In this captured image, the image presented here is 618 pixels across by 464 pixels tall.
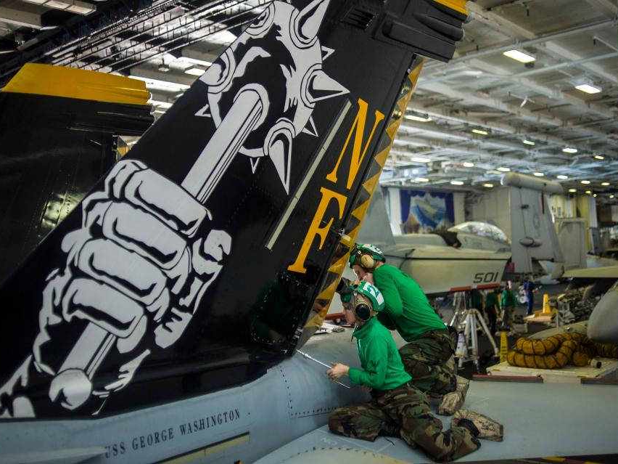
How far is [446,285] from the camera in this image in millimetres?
12592

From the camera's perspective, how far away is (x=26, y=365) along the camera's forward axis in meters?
2.03

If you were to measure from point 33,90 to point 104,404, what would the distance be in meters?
2.70

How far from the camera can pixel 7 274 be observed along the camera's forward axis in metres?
3.52

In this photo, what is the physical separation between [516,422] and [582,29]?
966 centimetres

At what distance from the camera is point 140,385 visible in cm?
226

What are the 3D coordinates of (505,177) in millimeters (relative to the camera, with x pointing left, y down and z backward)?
(-4727, -1310, -13185)

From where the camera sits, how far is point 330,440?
276 cm

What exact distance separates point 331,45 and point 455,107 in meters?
15.9

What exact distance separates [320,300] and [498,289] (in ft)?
45.0

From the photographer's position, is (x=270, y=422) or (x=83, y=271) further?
(x=270, y=422)

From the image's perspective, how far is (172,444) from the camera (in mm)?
2254

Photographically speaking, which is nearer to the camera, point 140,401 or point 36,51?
point 140,401

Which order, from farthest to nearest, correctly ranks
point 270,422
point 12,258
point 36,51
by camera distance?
point 36,51 > point 12,258 > point 270,422

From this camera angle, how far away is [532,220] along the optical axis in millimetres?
13333

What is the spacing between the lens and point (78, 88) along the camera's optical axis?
13.2 ft

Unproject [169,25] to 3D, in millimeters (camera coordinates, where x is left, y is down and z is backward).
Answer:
(2182, -3222, -8617)

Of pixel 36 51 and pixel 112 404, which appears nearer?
pixel 112 404

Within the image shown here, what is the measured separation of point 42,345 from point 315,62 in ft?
5.85

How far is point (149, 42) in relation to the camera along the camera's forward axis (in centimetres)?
854

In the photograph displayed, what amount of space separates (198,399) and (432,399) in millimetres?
1634

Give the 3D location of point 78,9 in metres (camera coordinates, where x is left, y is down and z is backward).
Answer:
(3.11, -3.01, -7.46)

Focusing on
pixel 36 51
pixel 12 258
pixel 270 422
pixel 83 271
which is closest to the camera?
pixel 83 271
